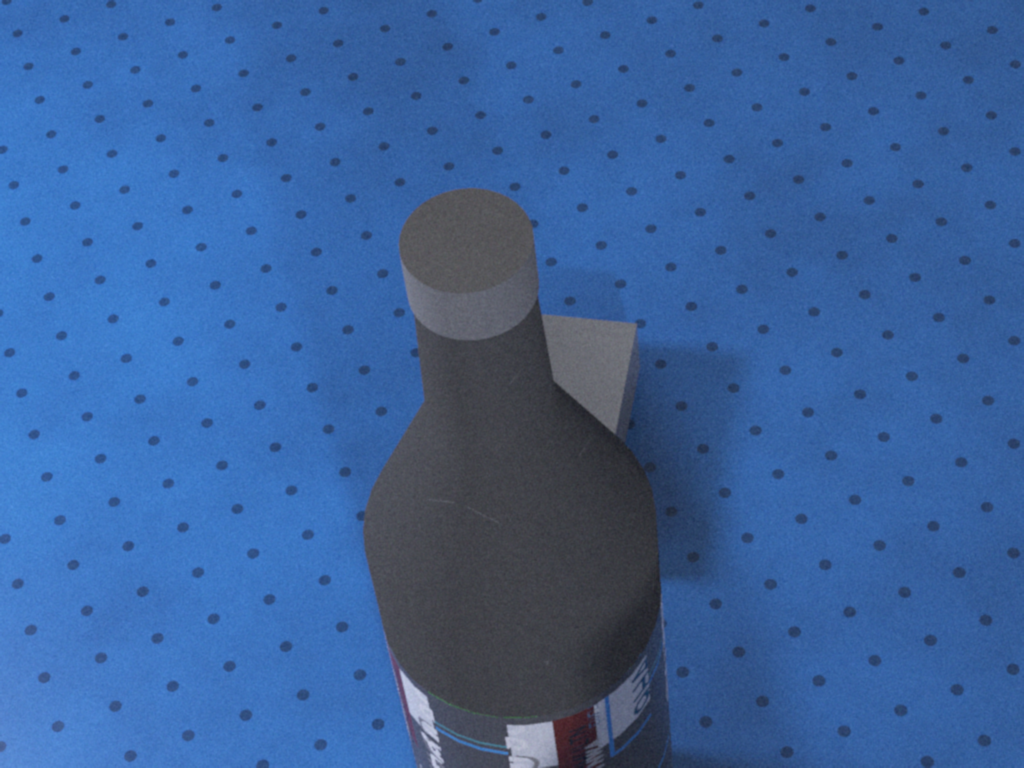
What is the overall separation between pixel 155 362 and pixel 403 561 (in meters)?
0.318

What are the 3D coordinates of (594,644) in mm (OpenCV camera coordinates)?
(21, 66, 634)

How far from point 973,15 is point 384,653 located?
359 millimetres

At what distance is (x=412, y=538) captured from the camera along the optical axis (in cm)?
61.9

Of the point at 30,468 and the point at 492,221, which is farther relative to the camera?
the point at 30,468

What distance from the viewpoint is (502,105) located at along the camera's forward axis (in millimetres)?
981

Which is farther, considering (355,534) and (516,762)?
(355,534)

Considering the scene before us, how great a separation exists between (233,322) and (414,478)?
1.080ft

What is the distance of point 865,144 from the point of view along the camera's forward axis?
95.4 cm

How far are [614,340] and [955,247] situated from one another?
14.0cm

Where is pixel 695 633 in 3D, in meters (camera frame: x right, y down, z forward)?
(0.061, 0.083, 0.835)

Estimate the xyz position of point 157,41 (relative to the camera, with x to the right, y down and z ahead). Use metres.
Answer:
(-0.144, -0.139, 1.017)

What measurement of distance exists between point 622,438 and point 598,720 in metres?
0.221

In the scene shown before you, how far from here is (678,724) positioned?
0.816 m

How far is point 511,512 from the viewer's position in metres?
0.603

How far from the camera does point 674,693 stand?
0.823 m

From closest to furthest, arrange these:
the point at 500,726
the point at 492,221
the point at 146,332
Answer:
the point at 492,221
the point at 500,726
the point at 146,332

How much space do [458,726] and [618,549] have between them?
76 mm

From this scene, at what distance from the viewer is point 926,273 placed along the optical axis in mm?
916

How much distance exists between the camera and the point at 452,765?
0.689 metres

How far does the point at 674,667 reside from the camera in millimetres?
828

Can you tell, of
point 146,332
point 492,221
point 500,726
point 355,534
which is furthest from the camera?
point 146,332
